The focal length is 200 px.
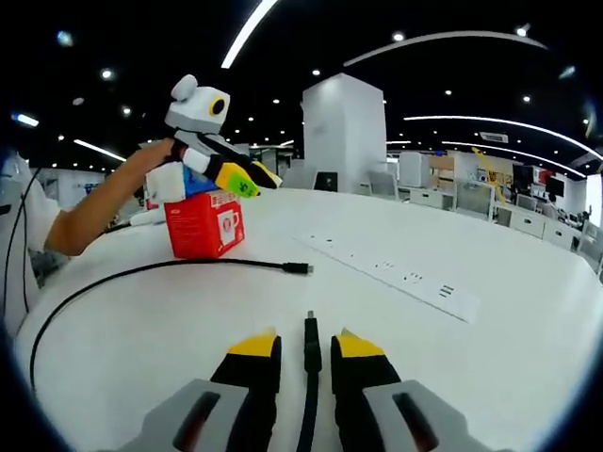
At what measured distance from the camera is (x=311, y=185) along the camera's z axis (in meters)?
1.54

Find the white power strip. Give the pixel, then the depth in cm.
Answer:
(400, 275), 20.4 cm

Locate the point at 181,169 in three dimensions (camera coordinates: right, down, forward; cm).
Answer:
(-14.4, -7.9, 19.4)

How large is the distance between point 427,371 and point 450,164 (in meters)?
2.83

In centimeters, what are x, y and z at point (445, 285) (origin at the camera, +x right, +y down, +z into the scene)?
(15.5, 5.4, 17.3)

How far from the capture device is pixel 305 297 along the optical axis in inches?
7.03

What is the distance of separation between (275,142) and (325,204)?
16.591 feet

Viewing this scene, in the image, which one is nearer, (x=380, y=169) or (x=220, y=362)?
(x=220, y=362)

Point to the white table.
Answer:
(490, 367)

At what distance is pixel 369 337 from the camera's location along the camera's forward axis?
0.12m

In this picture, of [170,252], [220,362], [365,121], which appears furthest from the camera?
[365,121]

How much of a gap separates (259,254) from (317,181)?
2456 mm

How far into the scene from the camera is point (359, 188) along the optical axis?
2498 millimetres

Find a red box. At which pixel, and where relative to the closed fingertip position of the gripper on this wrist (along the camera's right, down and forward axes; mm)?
[203,226], offset (-144, -69, 112)

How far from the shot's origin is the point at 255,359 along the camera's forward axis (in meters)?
0.08

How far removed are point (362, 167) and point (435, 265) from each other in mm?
2520

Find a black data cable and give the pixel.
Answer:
(138, 270)

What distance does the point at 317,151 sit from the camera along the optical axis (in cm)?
275.4

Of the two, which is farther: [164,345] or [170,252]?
[170,252]

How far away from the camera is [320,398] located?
8.1 centimetres

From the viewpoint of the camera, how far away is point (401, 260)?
241 millimetres
